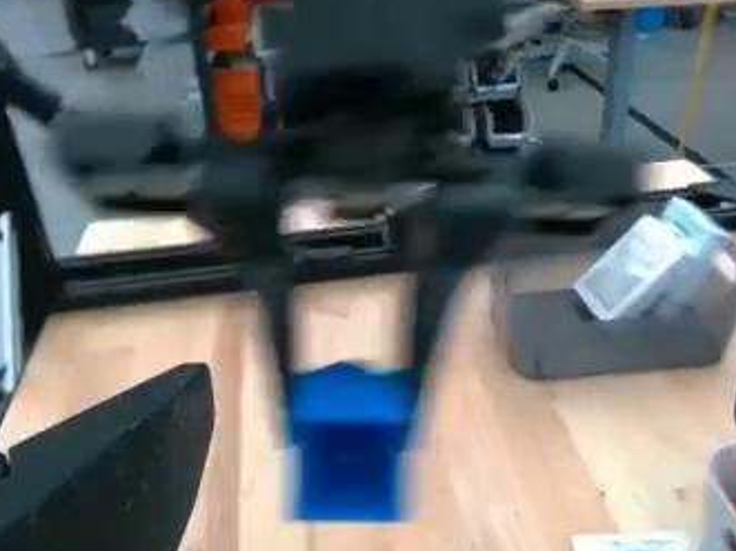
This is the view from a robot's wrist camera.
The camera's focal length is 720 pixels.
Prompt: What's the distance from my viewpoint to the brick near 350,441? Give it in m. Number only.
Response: 0.199

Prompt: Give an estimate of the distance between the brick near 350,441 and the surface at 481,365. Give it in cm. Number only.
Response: 40.0

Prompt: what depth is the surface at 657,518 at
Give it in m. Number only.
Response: 0.446

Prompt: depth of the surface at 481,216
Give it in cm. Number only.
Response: 21.2

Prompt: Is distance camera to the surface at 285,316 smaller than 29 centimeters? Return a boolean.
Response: true

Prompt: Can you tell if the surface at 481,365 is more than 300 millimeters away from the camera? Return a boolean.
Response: true

